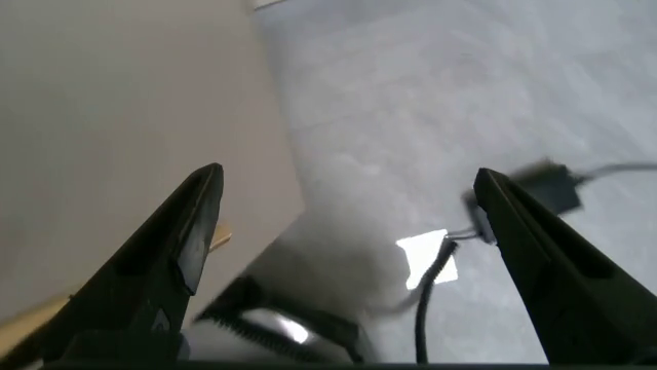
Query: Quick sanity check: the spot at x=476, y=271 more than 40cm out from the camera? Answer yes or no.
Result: Yes
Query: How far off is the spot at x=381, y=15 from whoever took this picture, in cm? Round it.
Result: 70cm, roughly.
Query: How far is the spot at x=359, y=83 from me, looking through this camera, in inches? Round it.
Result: The camera is 28in from the spot at x=359, y=83.
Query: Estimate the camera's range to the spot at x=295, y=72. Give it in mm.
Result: Its depth is about 720mm.
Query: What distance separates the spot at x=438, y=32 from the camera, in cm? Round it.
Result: That's 70cm.
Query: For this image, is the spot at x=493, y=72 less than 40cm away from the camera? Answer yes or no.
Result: No
